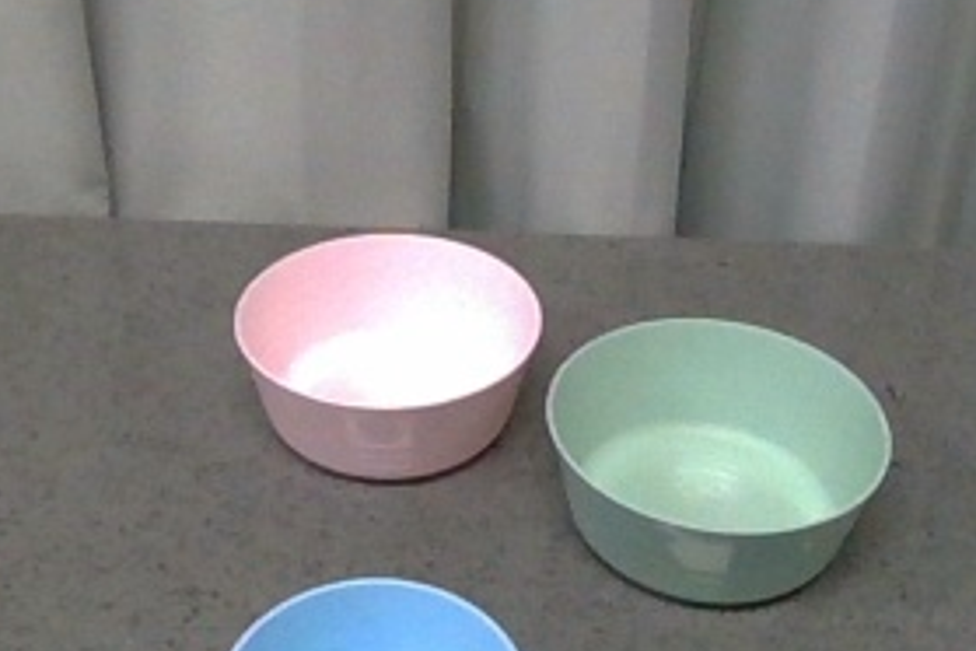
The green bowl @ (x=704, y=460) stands 5 centimeters high.
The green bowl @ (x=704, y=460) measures 12 centimeters across.
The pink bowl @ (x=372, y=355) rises 5 centimeters from the table.
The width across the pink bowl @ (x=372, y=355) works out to 11 centimeters.
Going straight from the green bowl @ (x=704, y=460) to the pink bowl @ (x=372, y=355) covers 15 centimeters.
